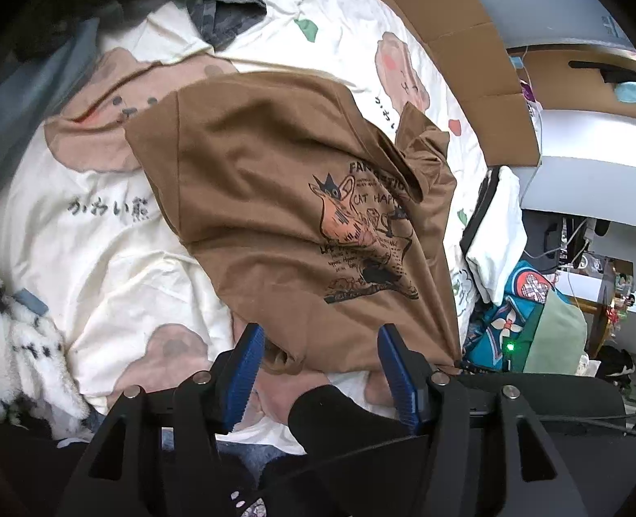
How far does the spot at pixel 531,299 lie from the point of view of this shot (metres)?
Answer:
I'd say 0.628 metres.
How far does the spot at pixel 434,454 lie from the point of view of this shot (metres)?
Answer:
I'd say 0.042 metres.
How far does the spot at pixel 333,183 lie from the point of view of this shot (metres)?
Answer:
I'd say 0.316 metres.
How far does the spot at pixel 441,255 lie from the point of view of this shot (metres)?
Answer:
I'd say 0.462 metres.
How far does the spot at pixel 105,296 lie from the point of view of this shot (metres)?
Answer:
I'd say 0.208 metres.
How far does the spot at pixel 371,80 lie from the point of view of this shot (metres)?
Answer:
I'd say 0.358 metres.
